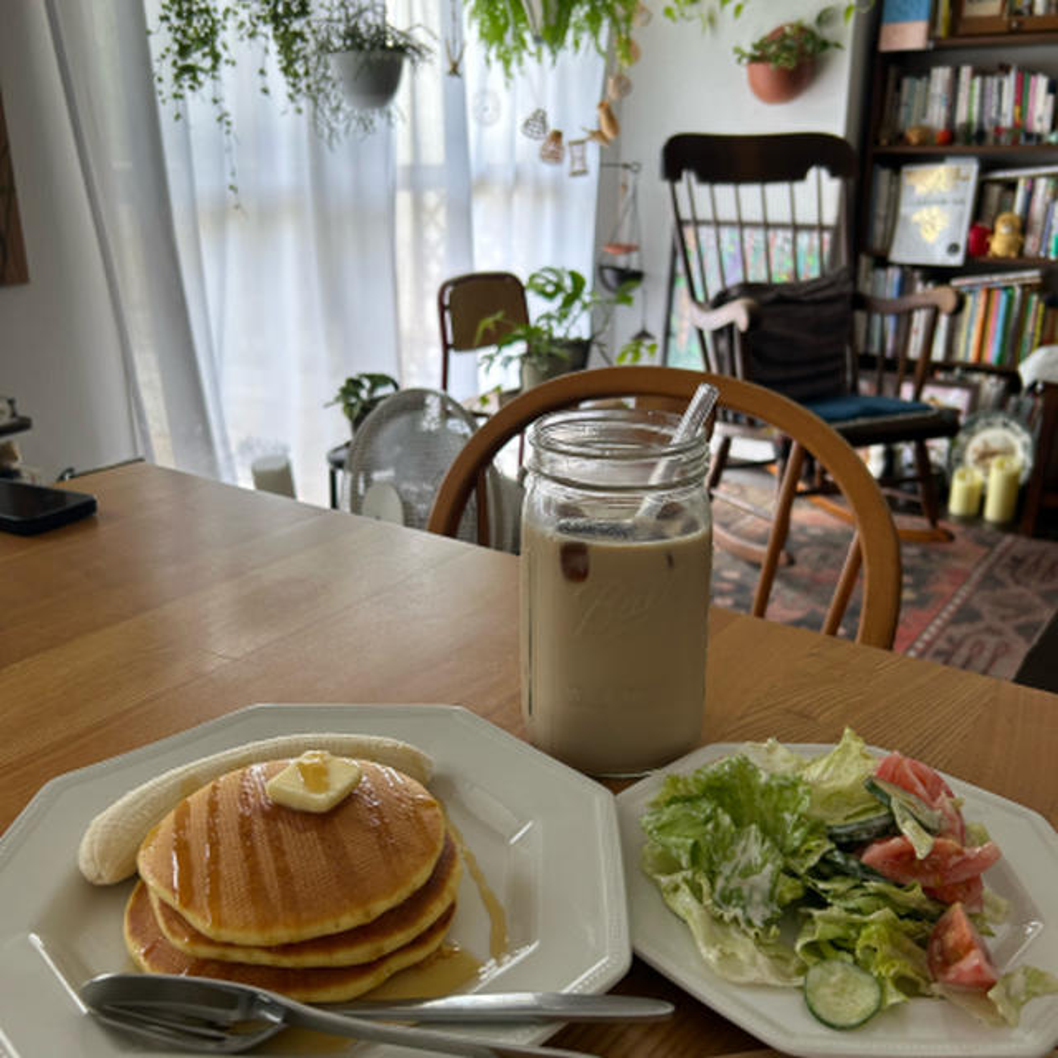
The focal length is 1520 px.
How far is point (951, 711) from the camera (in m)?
0.830
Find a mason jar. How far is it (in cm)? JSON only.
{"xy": [614, 587], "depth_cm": 71.5}
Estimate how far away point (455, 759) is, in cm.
73.9
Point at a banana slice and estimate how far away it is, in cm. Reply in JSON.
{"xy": [187, 777], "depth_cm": 67.1}
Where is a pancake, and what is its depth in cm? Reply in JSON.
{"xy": [273, 977], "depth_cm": 57.2}
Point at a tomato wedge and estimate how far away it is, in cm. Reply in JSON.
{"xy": [931, 865], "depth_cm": 62.0}
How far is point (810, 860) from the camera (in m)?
0.633
